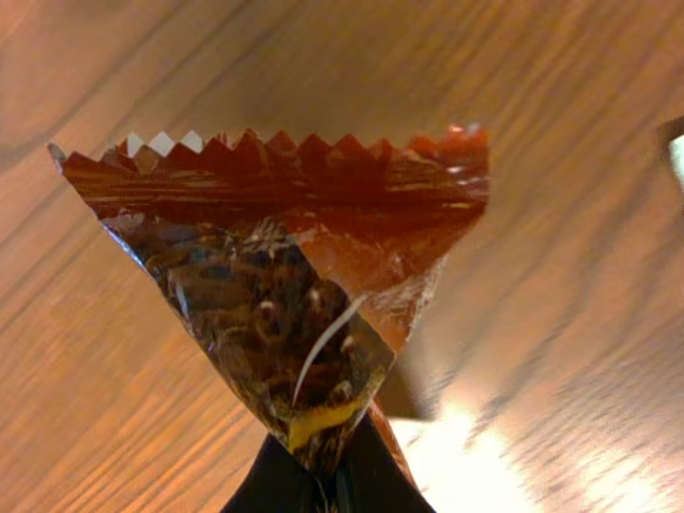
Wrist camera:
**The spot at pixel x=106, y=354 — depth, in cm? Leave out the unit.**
22.3

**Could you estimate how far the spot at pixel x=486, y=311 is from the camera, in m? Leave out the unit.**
0.201

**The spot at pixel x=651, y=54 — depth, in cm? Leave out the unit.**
18.4

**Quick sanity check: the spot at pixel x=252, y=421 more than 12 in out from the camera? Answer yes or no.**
No

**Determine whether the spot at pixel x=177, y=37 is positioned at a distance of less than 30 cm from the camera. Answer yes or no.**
Yes

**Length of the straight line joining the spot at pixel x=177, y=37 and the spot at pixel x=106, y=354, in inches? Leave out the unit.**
6.1

